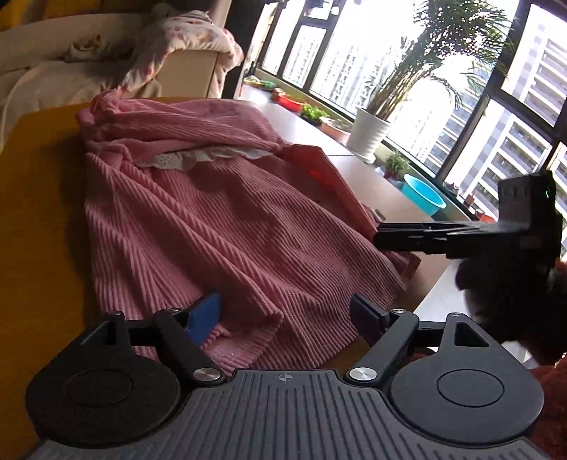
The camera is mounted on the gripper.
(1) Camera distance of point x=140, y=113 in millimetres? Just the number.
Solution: 237
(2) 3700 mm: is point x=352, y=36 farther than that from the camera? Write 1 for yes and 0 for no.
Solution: 0
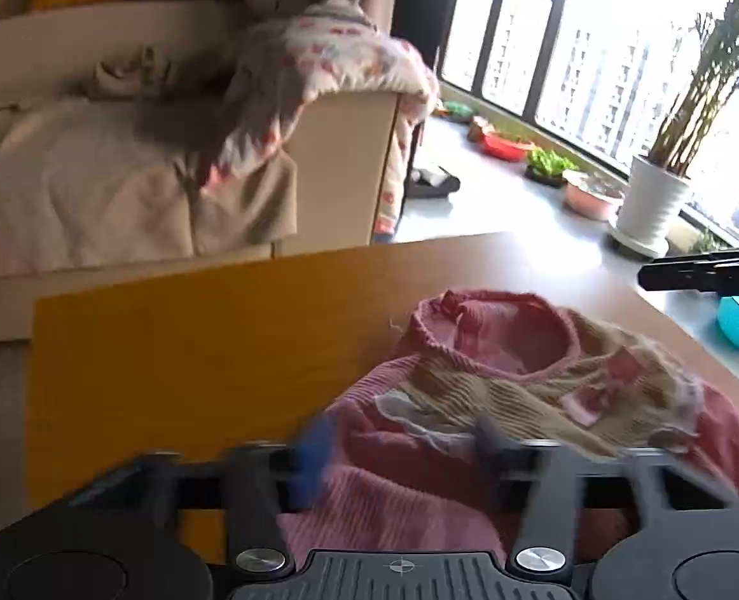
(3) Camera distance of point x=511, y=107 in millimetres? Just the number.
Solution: 3062
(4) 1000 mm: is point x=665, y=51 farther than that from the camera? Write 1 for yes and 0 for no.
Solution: 1
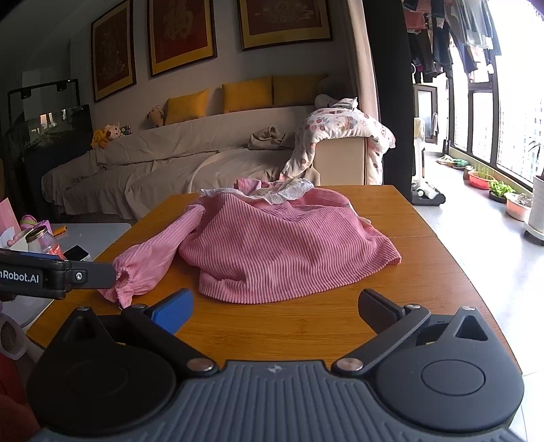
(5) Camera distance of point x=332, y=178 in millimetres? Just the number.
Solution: 1066
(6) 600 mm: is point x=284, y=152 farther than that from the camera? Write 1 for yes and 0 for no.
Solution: 1
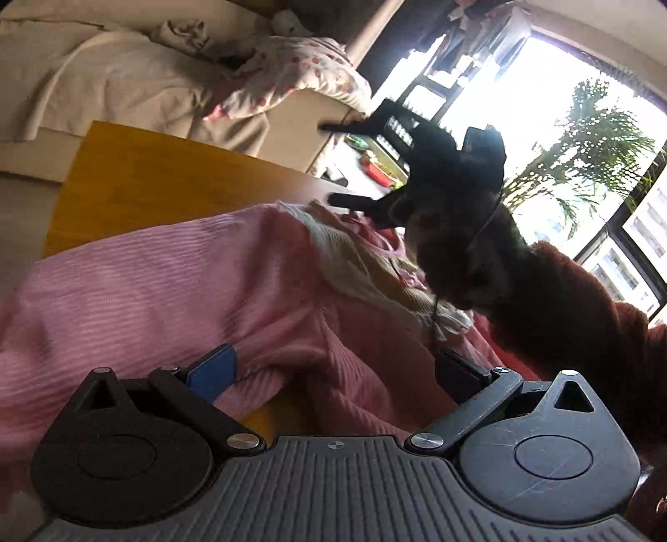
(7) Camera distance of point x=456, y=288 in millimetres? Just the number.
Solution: 257
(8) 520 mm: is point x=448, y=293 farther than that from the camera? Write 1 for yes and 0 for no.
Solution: 0
